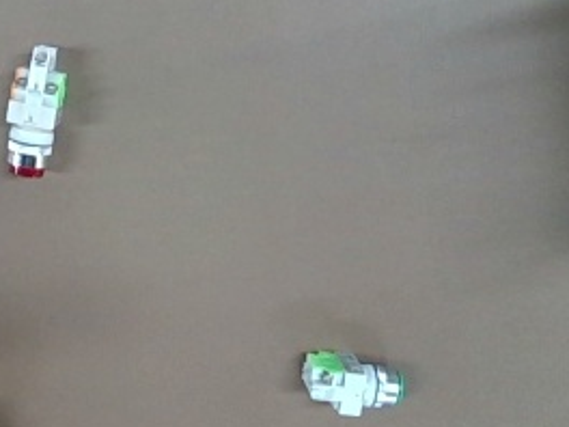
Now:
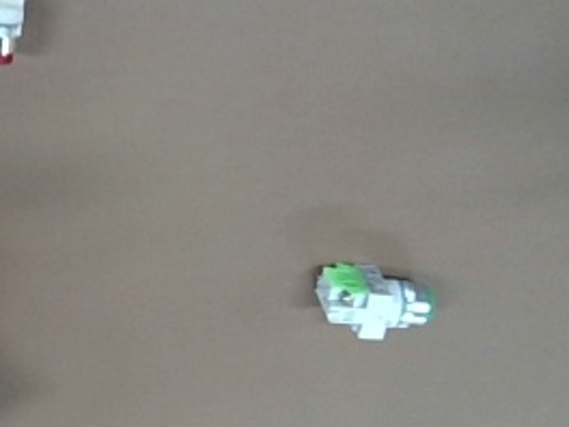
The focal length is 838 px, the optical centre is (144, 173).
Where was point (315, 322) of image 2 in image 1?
[302, 404]
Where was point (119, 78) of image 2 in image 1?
[130, 191]
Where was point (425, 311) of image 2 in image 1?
[396, 391]
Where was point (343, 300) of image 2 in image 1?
[324, 379]
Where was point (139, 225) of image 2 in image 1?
[147, 317]
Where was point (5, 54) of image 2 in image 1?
[38, 169]
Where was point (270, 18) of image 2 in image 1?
[252, 140]
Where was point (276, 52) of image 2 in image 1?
[258, 168]
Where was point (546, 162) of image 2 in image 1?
[492, 260]
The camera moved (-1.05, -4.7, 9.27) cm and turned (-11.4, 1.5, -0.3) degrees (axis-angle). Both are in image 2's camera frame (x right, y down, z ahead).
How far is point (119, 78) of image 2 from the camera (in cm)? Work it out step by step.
Match in image 1: (130, 191)
Lens distortion: small
Without the rotation = (130, 191) rotated by (11.4, -1.5, 0.3) degrees = (108, 22)
Shift in y = 22 - 78 = -56 px
Pixels from centre = 22 - 173 = -151 px
Depth = (focal length * move down - pixels from centre * move ahead) / shift = (838 * (-4.7) - (-151) * 9.27) / (-56) = (-3938.6 - (-1399.77)) / (-56) = -2538.83 / (-56) = 45.3 cm
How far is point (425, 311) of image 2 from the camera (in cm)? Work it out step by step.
Match in image 1: (396, 391)
Lens distortion: small
Without the rotation = (396, 391) rotated by (11.4, -1.5, 0.3) degrees = (364, 220)
Shift in y = 220 - 311 = -91 px
Pixels from centre = 220 - 173 = 47 px
Depth = (focal length * move down - pixels from centre * move ahead) / shift = (838 * (-4.7) - 47 * 9.27) / (-91) = (-3938.6 - 435.69) / (-91) = -4374.29 / (-91) = 48.1 cm
